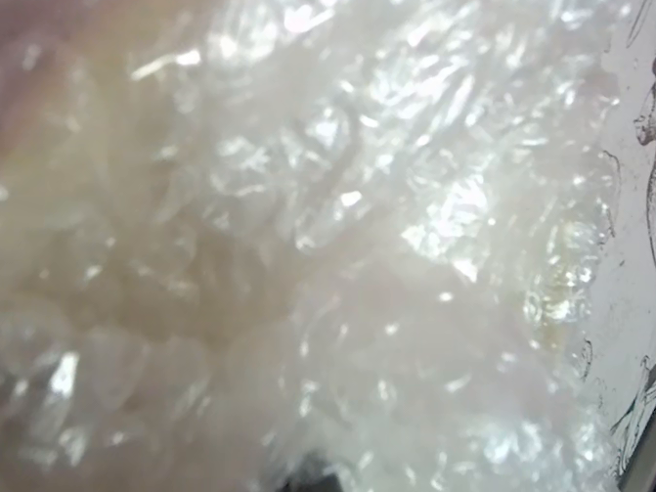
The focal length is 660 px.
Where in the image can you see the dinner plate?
(67, 201)

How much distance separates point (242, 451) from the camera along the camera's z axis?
3.63 inches

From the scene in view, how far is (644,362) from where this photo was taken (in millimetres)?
321

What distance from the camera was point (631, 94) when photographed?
0.787ft

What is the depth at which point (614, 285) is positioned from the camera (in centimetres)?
26.6
